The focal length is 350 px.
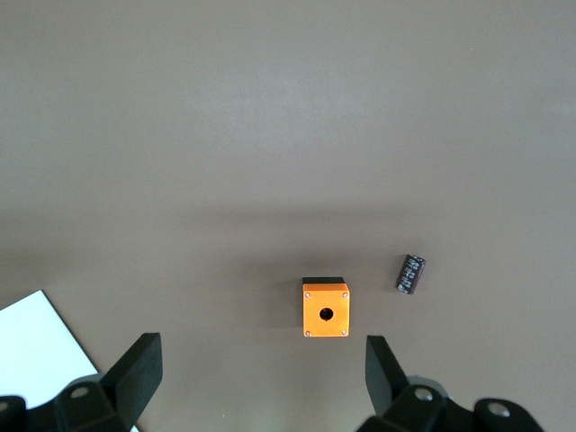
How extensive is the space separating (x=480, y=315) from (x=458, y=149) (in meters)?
0.296

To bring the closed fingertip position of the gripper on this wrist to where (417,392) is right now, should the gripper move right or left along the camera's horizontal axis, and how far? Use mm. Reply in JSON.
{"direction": "right", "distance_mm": 50}

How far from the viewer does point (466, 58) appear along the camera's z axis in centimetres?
53.3

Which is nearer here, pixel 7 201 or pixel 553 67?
pixel 553 67

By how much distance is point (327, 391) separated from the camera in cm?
64.2

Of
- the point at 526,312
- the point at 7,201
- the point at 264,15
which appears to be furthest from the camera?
the point at 526,312

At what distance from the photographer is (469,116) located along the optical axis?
549mm

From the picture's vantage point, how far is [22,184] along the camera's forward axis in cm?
56.9

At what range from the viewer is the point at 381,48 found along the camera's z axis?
53.0 cm

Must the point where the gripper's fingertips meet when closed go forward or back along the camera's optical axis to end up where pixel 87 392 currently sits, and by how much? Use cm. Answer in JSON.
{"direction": "back", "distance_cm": 5.4}

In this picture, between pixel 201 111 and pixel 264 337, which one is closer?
pixel 201 111

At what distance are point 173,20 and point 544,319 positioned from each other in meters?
0.800

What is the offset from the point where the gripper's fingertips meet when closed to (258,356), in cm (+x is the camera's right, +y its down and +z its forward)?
(-4.6, 19.3, 46.5)

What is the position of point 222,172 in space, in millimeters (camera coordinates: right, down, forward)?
(-110, -73, 566)

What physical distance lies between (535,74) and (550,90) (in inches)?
1.39

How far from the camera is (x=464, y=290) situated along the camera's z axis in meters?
0.605

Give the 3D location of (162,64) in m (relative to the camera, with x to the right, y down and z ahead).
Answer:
(-0.197, -0.237, 0.534)

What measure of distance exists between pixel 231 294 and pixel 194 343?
11.7 centimetres

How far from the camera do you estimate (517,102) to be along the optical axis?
0.545 metres

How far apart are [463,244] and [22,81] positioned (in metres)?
0.761

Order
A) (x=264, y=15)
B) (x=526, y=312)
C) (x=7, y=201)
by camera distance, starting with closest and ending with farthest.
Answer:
(x=264, y=15), (x=7, y=201), (x=526, y=312)

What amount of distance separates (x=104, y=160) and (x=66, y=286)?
23.5 cm

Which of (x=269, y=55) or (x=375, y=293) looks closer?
(x=269, y=55)

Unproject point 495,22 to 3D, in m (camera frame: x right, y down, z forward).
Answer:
(0.311, -0.295, 0.523)

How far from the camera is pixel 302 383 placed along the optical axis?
2.098ft

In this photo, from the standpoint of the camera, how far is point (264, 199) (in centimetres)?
57.4

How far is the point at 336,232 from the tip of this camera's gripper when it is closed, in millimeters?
432
